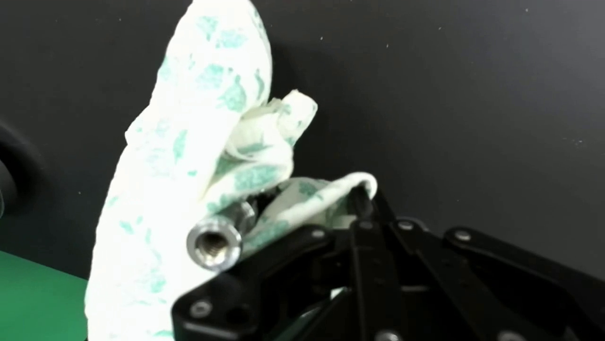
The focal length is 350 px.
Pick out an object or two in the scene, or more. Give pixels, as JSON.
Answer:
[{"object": "cloth", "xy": [184, 156]}]

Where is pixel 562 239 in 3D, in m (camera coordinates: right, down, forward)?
(0.218, 0.057, 0.294)

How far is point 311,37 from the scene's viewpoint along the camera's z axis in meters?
0.245

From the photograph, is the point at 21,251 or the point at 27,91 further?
the point at 21,251

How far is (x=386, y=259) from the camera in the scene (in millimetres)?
99

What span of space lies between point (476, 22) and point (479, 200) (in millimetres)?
139

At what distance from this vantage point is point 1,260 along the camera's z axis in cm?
41.0

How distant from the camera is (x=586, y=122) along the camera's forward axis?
24.6cm

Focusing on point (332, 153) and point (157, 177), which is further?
point (332, 153)

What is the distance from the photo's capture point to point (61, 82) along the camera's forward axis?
29.2cm

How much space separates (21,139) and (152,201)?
0.294m

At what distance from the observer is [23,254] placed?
411 mm

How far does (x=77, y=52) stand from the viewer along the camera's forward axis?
277 mm

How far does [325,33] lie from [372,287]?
0.200m

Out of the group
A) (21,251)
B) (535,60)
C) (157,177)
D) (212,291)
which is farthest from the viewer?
(21,251)

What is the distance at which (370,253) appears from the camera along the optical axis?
102 mm

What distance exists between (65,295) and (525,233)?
489mm

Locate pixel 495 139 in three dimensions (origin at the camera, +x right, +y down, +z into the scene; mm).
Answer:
(144, -25, 261)
